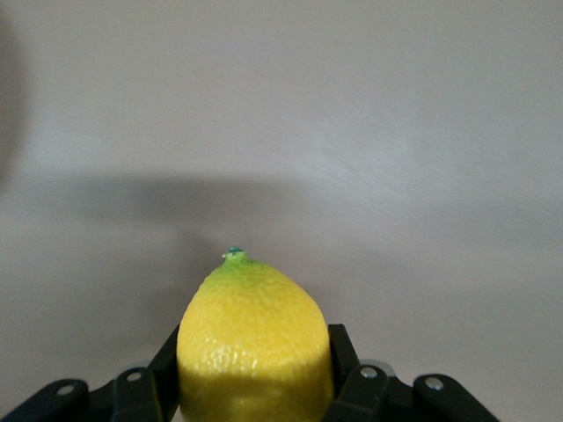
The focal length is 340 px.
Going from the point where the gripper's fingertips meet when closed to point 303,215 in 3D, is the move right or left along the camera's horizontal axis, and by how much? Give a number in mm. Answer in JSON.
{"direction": "right", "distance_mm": 24}

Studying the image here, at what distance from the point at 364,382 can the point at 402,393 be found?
0.014m

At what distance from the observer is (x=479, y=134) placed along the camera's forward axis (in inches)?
9.02

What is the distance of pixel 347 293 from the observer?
23.9cm

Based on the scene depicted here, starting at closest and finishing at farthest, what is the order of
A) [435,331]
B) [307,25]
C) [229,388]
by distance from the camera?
[229,388] → [307,25] → [435,331]

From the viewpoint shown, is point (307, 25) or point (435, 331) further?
point (435, 331)

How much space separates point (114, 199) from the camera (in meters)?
0.232

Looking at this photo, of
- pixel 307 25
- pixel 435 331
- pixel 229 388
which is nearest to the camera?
pixel 229 388

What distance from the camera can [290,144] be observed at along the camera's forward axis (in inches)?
9.02

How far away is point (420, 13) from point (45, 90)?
254 millimetres

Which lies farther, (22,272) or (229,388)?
(22,272)

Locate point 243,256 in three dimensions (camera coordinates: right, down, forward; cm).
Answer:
(-2.0, 2.2, 16.8)

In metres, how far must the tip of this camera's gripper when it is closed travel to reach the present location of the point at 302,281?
0.079

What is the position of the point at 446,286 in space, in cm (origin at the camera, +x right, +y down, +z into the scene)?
(11.5, 5.2, 23.9)

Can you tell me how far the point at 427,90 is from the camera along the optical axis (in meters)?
0.226

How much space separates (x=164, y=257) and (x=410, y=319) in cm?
17.8

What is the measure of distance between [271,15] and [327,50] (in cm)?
4.3

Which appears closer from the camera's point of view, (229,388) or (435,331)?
(229,388)

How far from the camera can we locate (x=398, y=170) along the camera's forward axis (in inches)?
9.11

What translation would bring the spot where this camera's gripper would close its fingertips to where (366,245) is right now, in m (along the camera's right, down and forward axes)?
(0.068, -0.037, 0.072)

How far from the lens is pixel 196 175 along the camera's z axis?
0.757ft

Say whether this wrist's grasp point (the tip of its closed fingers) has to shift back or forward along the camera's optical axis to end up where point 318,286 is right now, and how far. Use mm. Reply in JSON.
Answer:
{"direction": "forward", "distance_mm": 75}

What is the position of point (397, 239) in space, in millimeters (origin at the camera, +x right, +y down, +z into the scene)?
(79, 19, 236)

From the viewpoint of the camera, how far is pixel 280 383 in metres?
0.114

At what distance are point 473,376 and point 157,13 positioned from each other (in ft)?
1.097

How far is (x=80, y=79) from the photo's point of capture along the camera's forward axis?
0.737ft

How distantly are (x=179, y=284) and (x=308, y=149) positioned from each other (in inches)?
5.09
